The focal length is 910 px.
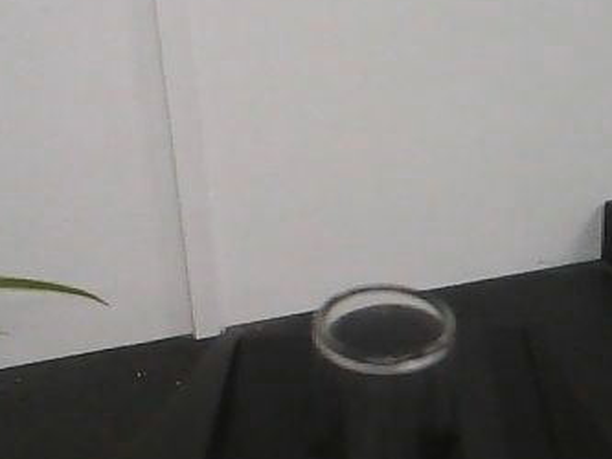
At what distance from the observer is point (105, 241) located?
83.2 centimetres

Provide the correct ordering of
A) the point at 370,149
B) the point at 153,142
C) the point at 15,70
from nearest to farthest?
the point at 15,70, the point at 153,142, the point at 370,149

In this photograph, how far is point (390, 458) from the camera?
0.098 m

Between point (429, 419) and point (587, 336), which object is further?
point (587, 336)

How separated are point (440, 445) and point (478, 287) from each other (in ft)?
2.771

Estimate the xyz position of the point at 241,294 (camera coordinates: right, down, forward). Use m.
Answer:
(-0.061, 0.062, 0.885)

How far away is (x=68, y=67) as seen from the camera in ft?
2.517

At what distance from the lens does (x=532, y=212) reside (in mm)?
929

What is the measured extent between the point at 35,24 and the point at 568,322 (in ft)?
1.768

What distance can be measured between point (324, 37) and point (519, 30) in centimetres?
19.4

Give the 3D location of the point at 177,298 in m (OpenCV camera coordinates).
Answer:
(-0.120, 0.064, 0.869)

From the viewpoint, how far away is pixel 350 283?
0.911 metres

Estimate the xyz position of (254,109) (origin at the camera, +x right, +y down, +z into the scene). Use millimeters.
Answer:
(-46, -109, 819)

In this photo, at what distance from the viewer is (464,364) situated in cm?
10.4

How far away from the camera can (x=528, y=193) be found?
3.016ft

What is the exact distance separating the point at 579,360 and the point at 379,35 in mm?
341

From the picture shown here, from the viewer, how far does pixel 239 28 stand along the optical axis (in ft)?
2.588

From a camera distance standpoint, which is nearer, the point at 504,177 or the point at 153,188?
the point at 153,188

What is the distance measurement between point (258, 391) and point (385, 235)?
0.798 metres

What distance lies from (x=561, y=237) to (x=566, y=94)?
15.7cm

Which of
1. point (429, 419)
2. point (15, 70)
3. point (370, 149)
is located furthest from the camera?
point (370, 149)

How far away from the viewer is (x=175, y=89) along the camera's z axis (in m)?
0.793
